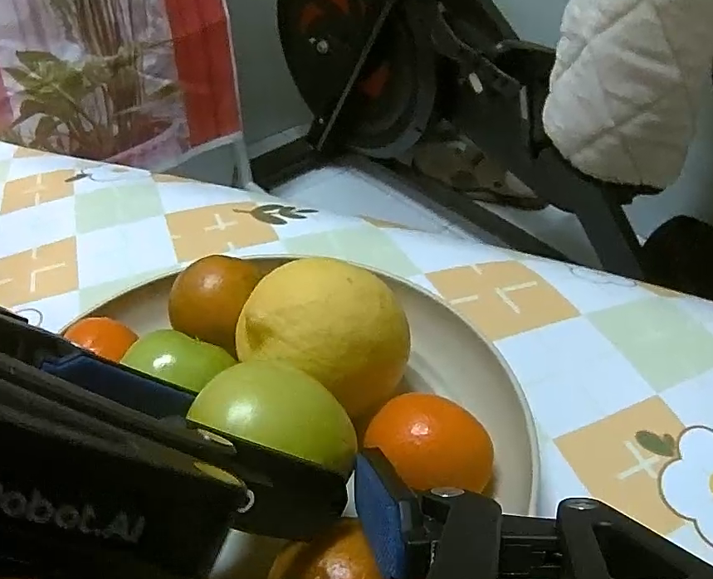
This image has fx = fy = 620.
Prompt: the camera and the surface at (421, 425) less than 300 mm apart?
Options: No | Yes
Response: Yes

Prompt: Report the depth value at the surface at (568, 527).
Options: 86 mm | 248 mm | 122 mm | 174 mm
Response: 86 mm

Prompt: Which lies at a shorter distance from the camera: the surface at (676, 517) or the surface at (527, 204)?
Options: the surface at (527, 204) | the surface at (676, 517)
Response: the surface at (676, 517)

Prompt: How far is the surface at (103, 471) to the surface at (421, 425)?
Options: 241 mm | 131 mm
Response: 131 mm

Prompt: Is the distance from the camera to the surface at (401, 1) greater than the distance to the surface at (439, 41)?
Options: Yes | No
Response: Yes

